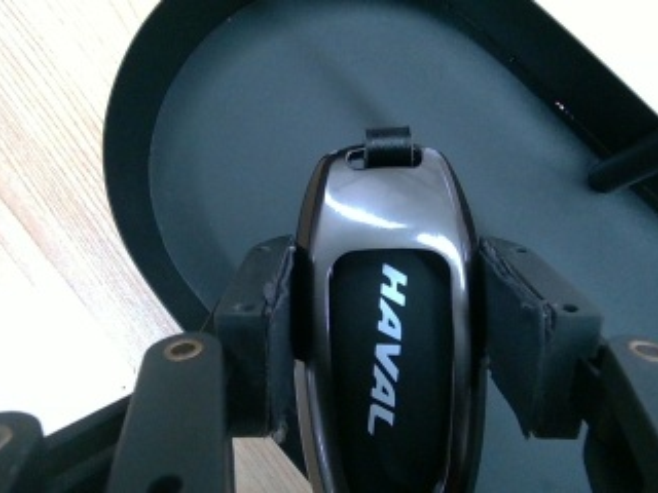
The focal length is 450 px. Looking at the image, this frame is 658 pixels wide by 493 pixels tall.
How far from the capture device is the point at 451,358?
8.0cm

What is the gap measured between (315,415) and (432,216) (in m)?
0.043

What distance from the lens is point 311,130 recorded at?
175mm

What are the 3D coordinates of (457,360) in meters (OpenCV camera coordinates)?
(0.023, 0.021, 0.080)

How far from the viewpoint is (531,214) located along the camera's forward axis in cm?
16.2

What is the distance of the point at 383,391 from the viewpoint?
0.082 metres

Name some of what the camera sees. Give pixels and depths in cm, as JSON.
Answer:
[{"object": "glossy black car key fob", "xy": [397, 309], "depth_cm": 8.1}, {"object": "black oval tray", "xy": [253, 93], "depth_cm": 17.9}]

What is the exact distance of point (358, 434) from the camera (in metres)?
0.082

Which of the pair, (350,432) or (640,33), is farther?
(640,33)

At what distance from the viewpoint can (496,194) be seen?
165mm

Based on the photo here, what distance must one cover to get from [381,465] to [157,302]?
11.9cm

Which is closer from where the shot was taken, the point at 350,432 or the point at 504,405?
the point at 350,432

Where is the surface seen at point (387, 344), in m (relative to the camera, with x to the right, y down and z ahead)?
(0.011, 0.018, 0.082)

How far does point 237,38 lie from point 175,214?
0.076 meters

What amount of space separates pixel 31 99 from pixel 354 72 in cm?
13.3

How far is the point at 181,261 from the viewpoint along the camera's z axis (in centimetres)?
17.4

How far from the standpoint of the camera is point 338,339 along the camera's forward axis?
3.24 inches

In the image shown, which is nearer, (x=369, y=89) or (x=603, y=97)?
(x=603, y=97)
